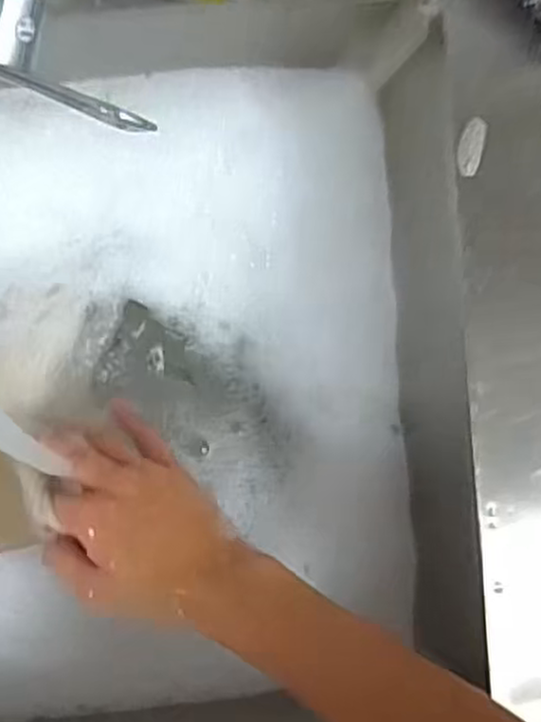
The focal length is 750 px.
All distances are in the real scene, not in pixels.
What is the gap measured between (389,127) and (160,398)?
0.22m

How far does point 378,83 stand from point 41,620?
40.5 cm

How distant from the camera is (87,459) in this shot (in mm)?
415

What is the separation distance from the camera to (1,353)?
1.541 feet

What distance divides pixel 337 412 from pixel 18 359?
0.21m

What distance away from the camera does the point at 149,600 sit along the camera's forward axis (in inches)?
15.08

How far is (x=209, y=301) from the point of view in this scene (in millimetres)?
497

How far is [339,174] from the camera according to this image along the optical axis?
489 millimetres

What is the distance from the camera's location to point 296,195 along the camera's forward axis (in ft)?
1.58

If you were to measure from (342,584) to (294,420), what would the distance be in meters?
0.12

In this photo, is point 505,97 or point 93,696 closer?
point 505,97

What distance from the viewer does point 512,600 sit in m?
0.41

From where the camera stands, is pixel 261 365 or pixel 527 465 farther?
pixel 261 365

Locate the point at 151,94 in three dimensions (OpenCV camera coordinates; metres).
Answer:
(-0.074, -0.158, 0.468)

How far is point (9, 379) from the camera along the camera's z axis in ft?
1.53

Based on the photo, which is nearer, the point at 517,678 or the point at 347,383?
the point at 517,678

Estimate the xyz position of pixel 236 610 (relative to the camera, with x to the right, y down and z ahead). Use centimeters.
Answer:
(-1.8, 13.0, 38.0)

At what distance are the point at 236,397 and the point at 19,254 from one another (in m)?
0.17

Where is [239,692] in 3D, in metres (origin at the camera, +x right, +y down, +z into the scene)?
(-0.022, 0.231, 0.505)

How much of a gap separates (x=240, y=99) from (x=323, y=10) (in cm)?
6.6

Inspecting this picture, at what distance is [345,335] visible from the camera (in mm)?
507
